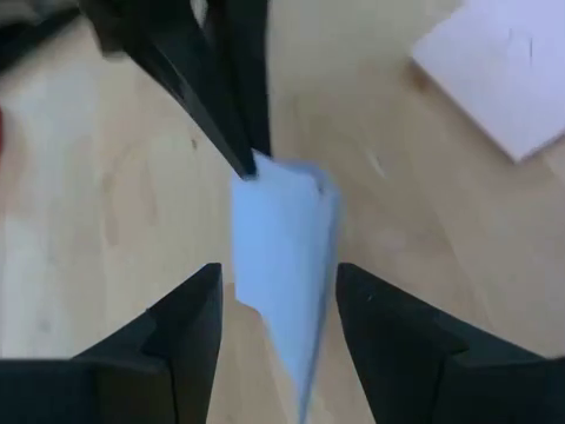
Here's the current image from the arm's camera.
Q1. In a straight line, how far is the pale notepad seen at (x=519, y=57) from the fingertips in cm? Just the number.
A1. 14.5

